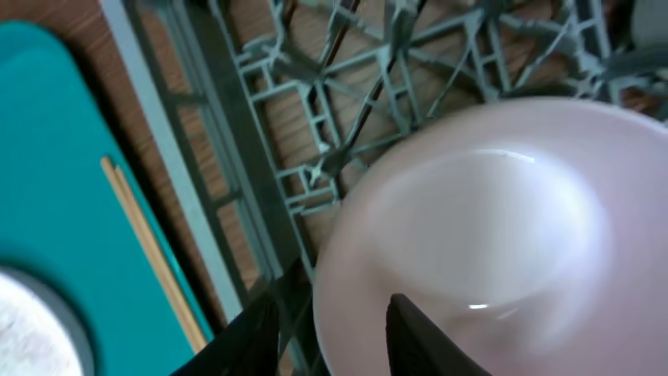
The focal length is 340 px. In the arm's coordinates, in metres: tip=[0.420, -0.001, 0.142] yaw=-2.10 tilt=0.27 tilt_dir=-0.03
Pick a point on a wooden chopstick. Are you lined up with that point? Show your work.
Wooden chopstick: pixel (115, 173)
Spot straight below the gripper: (358, 200)
Error right in the image ≈ -0.188 m
Error up in the image ≈ 0.012 m
Image right, in the arm's axes = (cos(yaw), sin(yaw)) = (cos(-2.10), sin(-2.10)) = (-0.505, -0.863)
Image up, in the arm's axes = (-sin(yaw), cos(yaw)) = (0.863, -0.505)
Move = error right × image right + error up × image up = -0.188 × (-0.505, -0.863) + 0.012 × (0.863, -0.505) = (0.105, 0.156) m
New position = tip + move = (0.420, -0.001) + (0.105, 0.156) = (0.525, 0.155) m
Distance to move = √(0.105² + 0.156²) = 0.188 m
Lined up (within 0.02 m)? 0.188 ≥ 0.02, so no
